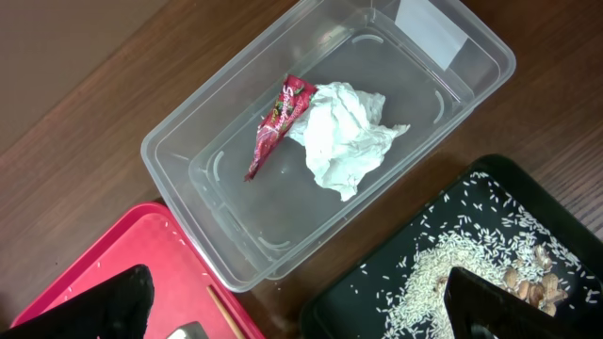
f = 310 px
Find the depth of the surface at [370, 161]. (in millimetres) 338
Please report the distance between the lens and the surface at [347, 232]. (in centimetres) 35.5
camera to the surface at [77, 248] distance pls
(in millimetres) 420
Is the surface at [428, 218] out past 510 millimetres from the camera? No.
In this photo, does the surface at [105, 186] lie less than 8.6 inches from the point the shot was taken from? No.
